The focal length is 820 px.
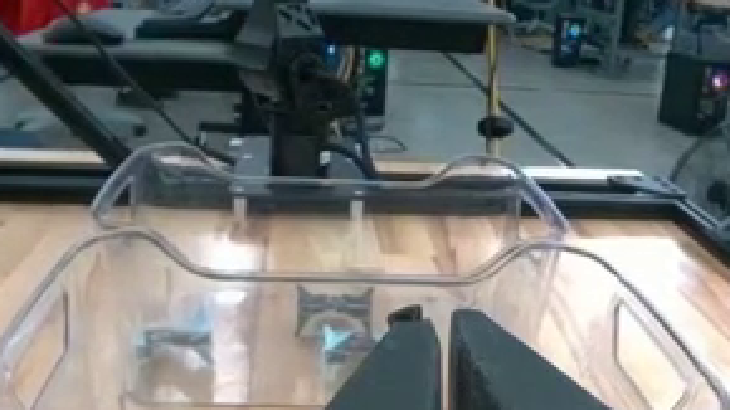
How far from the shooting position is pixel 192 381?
47.1 cm

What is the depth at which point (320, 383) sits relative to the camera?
0.47 m

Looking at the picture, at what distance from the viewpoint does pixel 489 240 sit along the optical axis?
708 mm

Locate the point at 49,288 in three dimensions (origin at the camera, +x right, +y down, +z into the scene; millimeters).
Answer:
(-129, 34, 333)

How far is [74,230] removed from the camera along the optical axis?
688mm

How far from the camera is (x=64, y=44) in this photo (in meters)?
1.17

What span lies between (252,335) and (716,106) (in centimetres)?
368.6

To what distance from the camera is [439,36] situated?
116.8 cm

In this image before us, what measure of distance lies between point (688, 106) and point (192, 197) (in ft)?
11.84

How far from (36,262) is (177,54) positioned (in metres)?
0.62

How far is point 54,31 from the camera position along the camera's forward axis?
119.6cm

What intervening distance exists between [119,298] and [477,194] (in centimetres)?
40.8

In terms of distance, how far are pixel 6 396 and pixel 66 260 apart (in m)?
0.10

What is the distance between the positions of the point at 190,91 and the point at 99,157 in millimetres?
425

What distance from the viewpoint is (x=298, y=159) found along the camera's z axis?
75.7 centimetres

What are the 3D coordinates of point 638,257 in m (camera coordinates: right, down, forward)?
(0.234, 0.045, 0.697)

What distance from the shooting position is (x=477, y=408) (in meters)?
0.09

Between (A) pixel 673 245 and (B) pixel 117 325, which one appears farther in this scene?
(A) pixel 673 245

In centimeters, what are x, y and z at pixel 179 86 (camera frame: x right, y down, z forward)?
(-26.8, -17.2, 118.5)
